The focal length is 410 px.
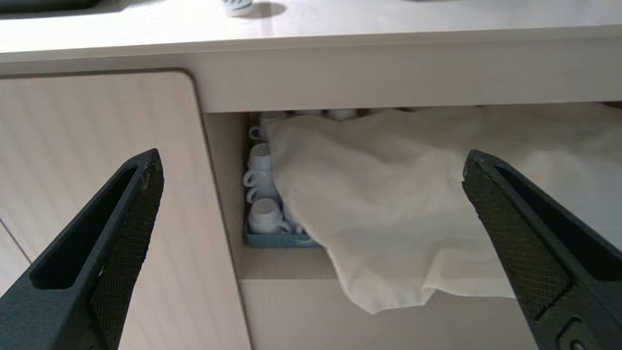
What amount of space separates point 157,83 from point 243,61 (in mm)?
120

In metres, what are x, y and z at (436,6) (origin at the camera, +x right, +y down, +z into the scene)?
(0.173, -0.233, 0.582)

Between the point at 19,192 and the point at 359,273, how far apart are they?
0.635 metres

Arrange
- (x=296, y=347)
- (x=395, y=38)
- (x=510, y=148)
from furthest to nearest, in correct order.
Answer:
(x=296, y=347) → (x=510, y=148) → (x=395, y=38)

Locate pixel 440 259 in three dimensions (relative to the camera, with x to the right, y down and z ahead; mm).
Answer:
(255, 169, 837)

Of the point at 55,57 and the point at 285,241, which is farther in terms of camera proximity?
the point at 285,241

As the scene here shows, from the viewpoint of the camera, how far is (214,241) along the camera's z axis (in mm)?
727

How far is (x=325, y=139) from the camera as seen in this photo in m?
0.841

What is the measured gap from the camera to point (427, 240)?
33.34 inches

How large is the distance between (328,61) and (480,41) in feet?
0.609

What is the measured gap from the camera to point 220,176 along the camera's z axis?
2.190ft

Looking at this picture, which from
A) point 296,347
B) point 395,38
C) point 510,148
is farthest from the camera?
point 296,347

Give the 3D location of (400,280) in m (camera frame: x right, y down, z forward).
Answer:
(0.175, 0.209, 0.825)

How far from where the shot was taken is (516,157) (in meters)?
0.777

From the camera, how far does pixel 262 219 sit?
859 mm

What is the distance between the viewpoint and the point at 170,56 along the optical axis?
52.2 centimetres

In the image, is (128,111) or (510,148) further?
(510,148)

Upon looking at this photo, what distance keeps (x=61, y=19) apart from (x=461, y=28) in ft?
1.892

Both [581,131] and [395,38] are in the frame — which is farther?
[581,131]

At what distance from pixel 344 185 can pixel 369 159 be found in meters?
0.071

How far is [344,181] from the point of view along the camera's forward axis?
81.5cm

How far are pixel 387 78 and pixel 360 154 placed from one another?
0.295m

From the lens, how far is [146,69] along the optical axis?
52.9cm
